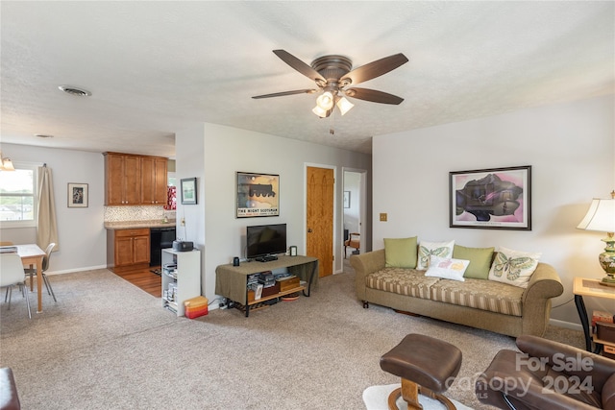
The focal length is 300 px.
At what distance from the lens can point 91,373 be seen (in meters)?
2.47

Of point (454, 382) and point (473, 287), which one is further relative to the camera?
point (473, 287)

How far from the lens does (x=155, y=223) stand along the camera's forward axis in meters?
6.86

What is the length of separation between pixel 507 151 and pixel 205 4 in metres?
3.62

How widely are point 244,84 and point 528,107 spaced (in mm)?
3094

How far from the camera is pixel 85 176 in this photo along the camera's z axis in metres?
6.18

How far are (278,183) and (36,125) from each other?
3293 millimetres

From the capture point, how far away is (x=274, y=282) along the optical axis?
4.16 m

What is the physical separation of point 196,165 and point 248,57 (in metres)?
2.28

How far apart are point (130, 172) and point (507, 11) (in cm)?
686

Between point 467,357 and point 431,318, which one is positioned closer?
point 467,357

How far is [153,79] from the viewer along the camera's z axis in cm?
252

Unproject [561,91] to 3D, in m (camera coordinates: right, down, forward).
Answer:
(2.44, -1.09, 2.91)

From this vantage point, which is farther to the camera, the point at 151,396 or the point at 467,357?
the point at 467,357

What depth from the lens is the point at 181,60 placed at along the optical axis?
2.17 m

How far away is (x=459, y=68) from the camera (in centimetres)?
233

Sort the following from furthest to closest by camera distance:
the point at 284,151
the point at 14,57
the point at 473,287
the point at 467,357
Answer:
the point at 284,151
the point at 473,287
the point at 467,357
the point at 14,57

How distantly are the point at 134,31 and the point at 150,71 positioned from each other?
60 cm

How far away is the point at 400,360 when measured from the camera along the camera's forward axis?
193cm

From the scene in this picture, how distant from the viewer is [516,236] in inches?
141

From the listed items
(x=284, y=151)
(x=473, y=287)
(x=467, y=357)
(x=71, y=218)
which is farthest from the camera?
(x=71, y=218)

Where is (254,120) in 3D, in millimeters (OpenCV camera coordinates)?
(-675, -1071, 3830)

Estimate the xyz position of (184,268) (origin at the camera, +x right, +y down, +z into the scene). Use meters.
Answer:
(-1.54, 0.79, 3.78)
